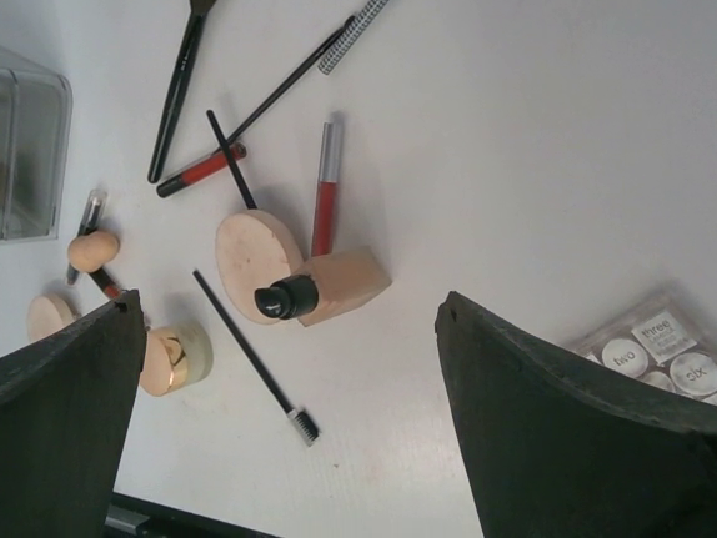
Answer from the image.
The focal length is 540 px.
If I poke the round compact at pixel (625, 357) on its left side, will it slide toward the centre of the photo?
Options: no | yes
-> no
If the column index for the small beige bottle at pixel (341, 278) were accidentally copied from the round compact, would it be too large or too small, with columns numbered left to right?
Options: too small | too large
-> too large
